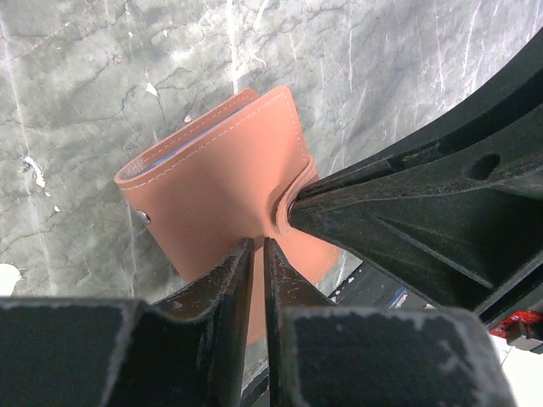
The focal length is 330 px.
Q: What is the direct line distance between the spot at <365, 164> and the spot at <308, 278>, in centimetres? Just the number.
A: 7.5
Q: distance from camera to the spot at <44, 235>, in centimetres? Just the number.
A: 11.4
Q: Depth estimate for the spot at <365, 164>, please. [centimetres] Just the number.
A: 13.1
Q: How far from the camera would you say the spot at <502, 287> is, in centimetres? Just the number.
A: 10.6
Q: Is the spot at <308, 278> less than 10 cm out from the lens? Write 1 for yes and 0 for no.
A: 0
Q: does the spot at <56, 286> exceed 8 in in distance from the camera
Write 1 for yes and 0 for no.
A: 0
